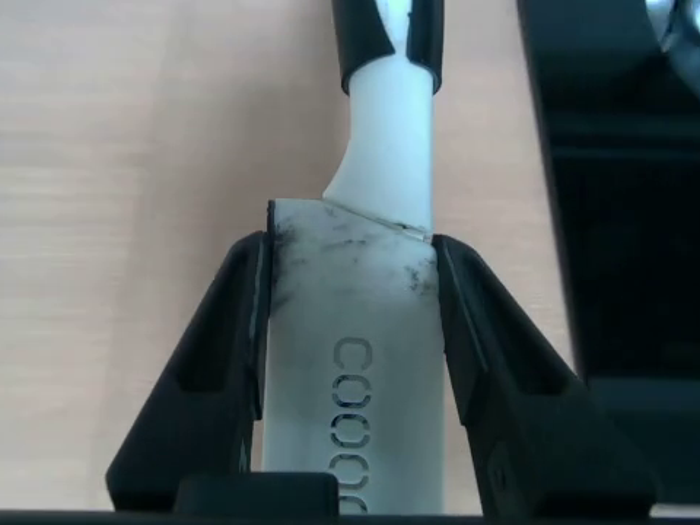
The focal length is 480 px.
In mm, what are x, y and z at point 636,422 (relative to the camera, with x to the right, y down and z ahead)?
(126, 70, 217)

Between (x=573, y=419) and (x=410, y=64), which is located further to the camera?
(x=410, y=64)

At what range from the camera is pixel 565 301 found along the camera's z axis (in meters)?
0.24

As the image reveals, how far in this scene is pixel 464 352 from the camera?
3.93 inches

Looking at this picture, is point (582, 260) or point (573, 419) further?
point (582, 260)

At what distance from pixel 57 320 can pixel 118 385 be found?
45mm

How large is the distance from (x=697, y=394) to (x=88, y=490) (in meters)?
0.27

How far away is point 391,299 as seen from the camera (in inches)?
4.70

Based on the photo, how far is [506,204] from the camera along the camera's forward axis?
24.9 cm

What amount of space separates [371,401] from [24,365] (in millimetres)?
186

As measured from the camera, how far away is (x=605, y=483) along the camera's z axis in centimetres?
6.7

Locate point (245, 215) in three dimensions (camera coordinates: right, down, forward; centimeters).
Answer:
(-5.2, -2.3, 23.1)

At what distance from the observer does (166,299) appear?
222 millimetres

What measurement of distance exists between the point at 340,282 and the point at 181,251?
0.13 m

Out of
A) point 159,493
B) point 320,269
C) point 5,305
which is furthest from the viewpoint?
point 5,305

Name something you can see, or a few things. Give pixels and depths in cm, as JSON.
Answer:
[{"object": "hob", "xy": [642, 190], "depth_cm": 25.0}, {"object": "knife", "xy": [355, 336], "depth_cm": 11.7}]

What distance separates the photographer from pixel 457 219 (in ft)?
0.80

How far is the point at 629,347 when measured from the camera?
22.9 centimetres
